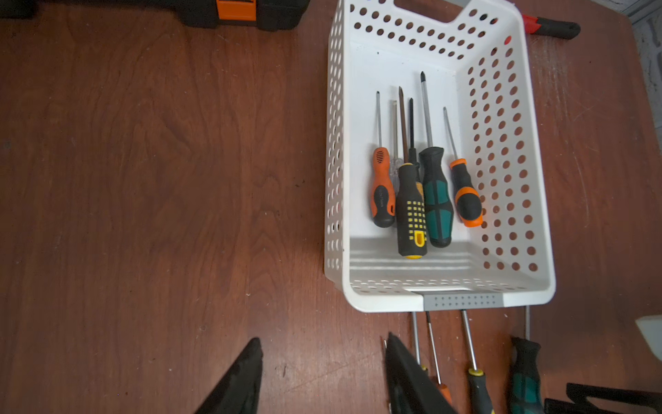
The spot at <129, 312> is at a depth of twenty centimetres.
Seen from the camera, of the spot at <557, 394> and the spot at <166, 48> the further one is the spot at <557, 394>.
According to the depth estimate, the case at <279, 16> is twenty-four centimetres from the camera.
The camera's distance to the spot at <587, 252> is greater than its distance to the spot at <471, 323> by seven centimetres.
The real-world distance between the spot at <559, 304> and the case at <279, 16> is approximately forty-nine centimetres.
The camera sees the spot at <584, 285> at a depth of thirty-four centimetres.
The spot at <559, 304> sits thirty-two centimetres from the camera.
